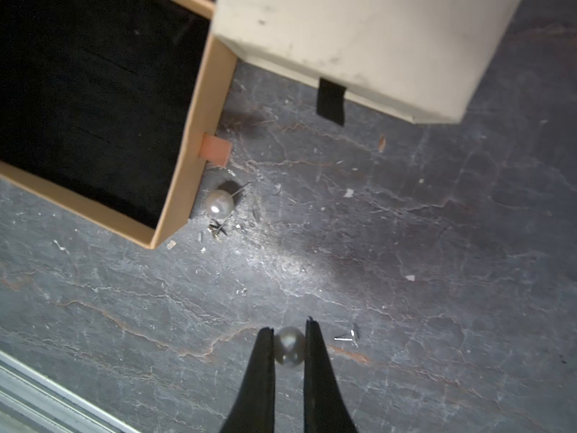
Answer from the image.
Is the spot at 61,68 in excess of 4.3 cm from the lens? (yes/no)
Yes

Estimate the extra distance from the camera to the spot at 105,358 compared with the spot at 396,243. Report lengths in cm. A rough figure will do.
By about 5 cm.

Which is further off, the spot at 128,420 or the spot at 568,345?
I'd go with the spot at 128,420.

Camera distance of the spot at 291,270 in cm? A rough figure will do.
The spot at 291,270 sits about 13 cm away.

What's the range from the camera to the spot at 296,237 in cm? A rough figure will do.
It's roughly 13 cm from the lens.

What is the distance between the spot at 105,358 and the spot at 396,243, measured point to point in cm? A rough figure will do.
Around 21 cm.

